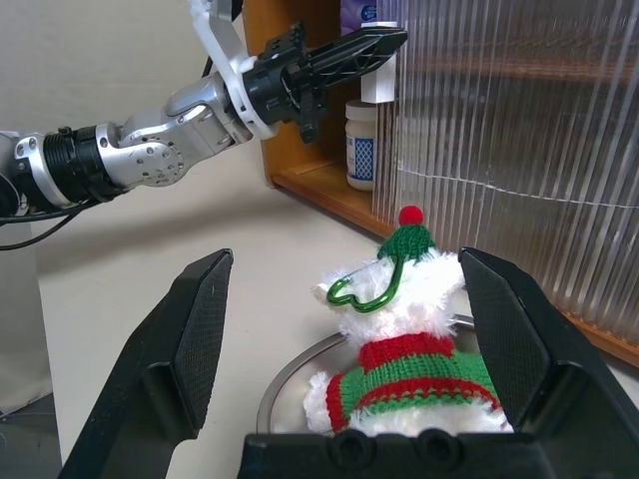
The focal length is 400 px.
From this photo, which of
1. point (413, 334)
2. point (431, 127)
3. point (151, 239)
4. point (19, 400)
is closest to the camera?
point (413, 334)

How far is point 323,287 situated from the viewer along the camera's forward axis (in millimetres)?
213

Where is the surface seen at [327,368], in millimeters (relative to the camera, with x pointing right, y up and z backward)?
(8, -73, -224)

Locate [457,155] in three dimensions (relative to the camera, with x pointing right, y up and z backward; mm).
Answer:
(103, 60, -284)

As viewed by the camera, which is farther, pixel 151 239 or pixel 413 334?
pixel 151 239

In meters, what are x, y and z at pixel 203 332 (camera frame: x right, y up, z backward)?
(-0.023, -0.020, -0.083)

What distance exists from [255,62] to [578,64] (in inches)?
7.89

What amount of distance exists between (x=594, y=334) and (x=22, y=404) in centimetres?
114.0

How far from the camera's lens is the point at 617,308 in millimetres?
238

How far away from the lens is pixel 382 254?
21.5cm

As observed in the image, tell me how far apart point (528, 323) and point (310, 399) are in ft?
0.53

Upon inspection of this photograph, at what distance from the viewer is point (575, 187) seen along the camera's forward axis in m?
0.23

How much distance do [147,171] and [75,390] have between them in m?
0.17

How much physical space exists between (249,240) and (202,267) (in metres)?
0.31

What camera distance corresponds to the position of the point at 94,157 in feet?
1.01

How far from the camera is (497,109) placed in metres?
0.25

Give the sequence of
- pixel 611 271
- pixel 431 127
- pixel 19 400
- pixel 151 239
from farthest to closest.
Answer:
1. pixel 19 400
2. pixel 151 239
3. pixel 431 127
4. pixel 611 271

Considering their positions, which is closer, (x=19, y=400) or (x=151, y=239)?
(x=151, y=239)

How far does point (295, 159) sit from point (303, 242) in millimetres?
149

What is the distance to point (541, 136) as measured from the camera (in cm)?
23.5

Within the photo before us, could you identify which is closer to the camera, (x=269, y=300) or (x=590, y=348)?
(x=590, y=348)

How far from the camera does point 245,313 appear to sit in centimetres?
30.7

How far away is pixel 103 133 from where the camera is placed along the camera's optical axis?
307mm
